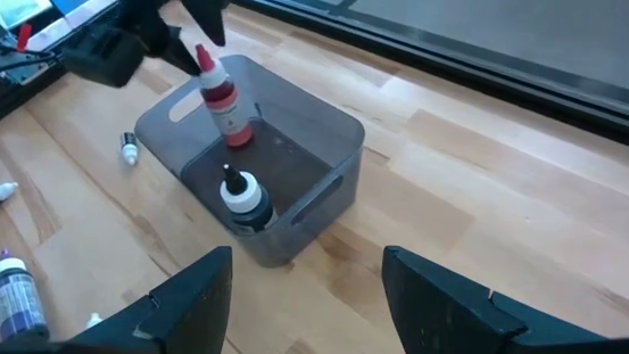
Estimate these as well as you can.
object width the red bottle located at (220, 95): 3.2 centimeters
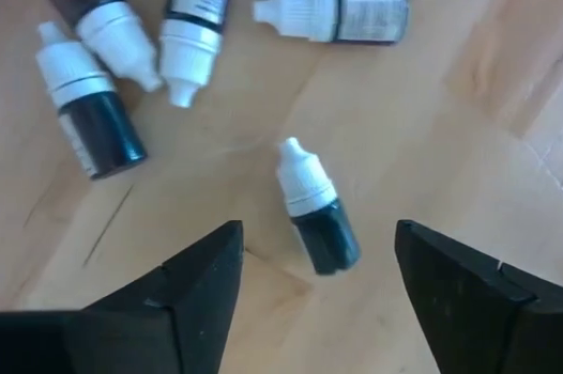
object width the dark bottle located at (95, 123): 1.7 centimeters
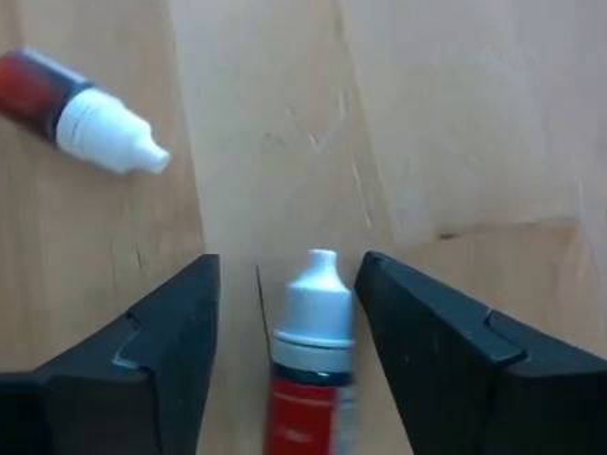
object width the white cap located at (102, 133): 1.3 centimeters
